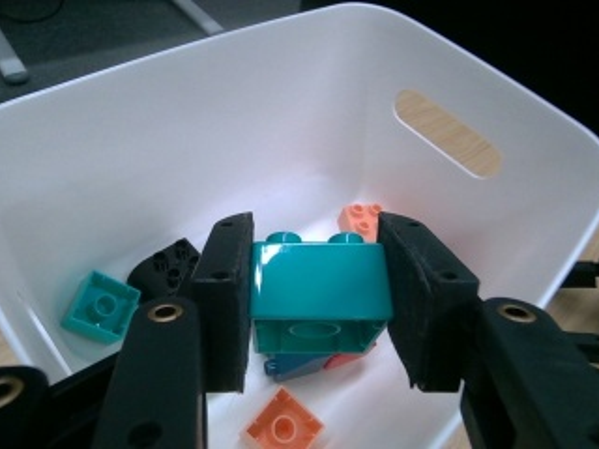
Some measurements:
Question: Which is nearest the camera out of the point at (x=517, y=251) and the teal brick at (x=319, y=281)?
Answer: the teal brick at (x=319, y=281)

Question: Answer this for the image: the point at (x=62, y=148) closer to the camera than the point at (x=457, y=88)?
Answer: yes

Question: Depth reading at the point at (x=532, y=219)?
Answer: 24.9 centimeters

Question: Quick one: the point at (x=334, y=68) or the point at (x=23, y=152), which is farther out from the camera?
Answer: the point at (x=334, y=68)

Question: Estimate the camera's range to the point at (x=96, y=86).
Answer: 16.7 centimeters

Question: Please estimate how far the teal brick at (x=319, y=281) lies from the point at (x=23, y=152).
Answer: 14.0 centimeters

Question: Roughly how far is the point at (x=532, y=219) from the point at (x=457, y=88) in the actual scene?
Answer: 9.1 centimeters

